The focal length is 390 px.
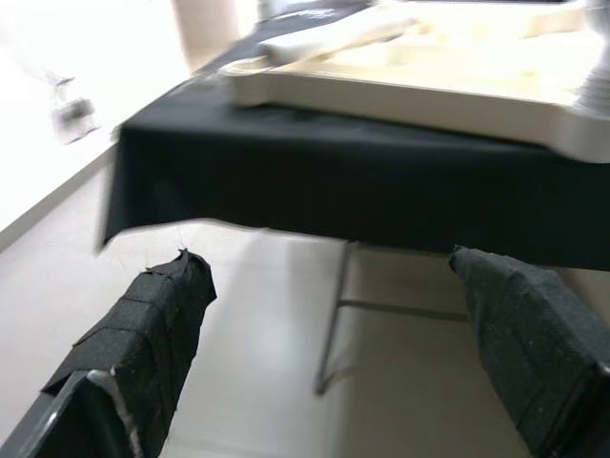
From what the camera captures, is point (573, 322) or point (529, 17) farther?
point (529, 17)

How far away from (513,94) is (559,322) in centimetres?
29.3

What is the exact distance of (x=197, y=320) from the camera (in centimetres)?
9.4

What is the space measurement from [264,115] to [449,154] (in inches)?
6.90

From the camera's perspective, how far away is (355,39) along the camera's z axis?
0.430 meters

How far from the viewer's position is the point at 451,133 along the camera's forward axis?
1.111 feet

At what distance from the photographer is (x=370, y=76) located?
34.9 cm

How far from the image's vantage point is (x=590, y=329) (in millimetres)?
64

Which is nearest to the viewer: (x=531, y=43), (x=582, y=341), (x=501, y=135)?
(x=582, y=341)

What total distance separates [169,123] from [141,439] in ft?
1.120

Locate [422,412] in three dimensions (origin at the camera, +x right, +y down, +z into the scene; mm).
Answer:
(254, 412, 865)

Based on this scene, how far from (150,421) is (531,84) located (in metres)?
0.371

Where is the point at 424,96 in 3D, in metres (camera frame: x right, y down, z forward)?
(0.098, -0.111, 0.328)

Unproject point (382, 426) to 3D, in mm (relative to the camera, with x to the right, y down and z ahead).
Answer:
(161, 431, 845)

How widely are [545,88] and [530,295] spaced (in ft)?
1.039

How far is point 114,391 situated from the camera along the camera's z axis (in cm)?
6.1

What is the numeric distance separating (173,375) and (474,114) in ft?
1.029

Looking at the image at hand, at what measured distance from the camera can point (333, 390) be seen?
3.003 feet

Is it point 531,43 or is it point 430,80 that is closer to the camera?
point 430,80

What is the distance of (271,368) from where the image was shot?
3.169 feet

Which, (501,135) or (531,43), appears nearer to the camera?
(501,135)

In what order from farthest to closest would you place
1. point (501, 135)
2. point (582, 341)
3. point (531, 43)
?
1. point (531, 43)
2. point (501, 135)
3. point (582, 341)

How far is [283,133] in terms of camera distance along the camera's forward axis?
0.346 metres
